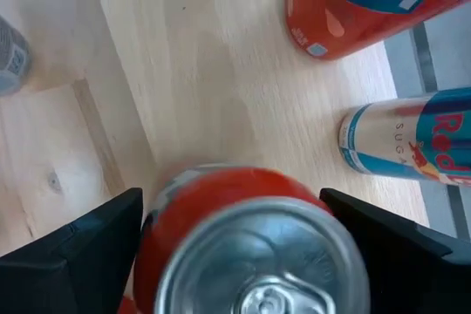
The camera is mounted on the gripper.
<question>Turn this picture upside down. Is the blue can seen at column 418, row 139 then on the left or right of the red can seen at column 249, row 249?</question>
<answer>Left.</answer>
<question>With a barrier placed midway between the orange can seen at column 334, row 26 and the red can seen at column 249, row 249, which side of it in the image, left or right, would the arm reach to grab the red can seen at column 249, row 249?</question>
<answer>Left.</answer>
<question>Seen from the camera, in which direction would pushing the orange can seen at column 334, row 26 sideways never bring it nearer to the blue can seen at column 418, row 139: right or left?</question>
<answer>Left.</answer>
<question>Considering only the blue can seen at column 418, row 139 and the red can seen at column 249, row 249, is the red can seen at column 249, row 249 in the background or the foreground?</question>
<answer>The foreground.</answer>
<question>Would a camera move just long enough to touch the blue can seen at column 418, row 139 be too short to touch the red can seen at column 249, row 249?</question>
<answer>No.</answer>
